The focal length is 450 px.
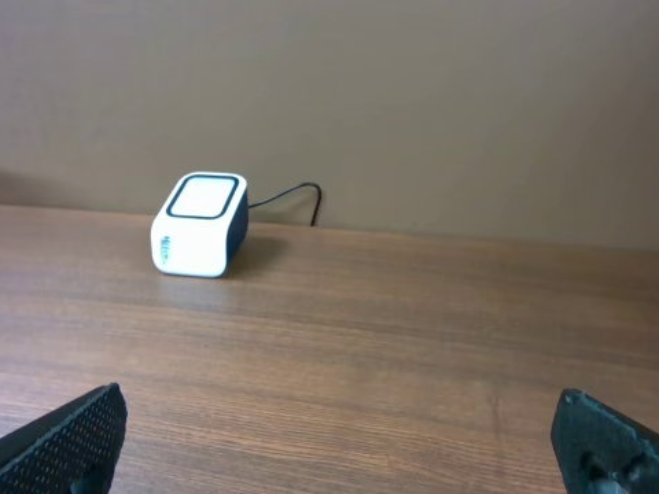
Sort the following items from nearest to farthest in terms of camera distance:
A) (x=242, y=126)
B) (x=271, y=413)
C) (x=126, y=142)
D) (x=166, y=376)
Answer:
(x=271, y=413)
(x=166, y=376)
(x=242, y=126)
(x=126, y=142)

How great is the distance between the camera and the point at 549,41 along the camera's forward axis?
490mm

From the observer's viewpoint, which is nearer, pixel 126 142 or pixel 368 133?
pixel 368 133

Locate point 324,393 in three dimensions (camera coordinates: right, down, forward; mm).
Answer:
(-4, 114, 347)

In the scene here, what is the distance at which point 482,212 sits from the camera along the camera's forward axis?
0.590 metres

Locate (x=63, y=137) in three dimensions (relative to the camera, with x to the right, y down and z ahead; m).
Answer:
(-0.386, -0.159, 0.651)

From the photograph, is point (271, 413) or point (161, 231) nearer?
point (271, 413)

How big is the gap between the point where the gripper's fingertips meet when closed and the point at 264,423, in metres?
0.249

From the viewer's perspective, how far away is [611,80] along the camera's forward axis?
49.5cm

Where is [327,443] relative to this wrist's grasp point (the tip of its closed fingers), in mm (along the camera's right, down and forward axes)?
(-3, 100, 210)

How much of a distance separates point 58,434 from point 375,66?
532mm

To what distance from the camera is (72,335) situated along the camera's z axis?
1.360 feet

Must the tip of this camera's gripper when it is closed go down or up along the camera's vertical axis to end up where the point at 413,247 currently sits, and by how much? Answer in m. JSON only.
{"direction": "up", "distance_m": 0.034}

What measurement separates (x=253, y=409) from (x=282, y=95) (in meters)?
0.394

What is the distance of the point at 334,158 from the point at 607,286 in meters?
0.359

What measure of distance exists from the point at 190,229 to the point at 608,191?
509mm

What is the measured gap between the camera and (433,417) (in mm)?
323

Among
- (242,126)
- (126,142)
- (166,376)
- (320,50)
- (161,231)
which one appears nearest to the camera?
(166,376)

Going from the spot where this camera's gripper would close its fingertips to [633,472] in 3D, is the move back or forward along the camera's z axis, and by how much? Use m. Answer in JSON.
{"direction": "back", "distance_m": 0.026}

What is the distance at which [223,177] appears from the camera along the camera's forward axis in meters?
0.552

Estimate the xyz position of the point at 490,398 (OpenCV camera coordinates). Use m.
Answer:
(0.124, 0.117, 0.339)

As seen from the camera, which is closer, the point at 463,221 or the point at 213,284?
the point at 213,284

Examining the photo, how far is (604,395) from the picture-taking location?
0.339 m

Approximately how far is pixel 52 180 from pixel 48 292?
0.940 feet

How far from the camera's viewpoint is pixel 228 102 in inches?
23.03

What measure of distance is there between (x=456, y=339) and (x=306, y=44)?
1.257 ft

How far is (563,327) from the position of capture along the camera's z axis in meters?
0.418
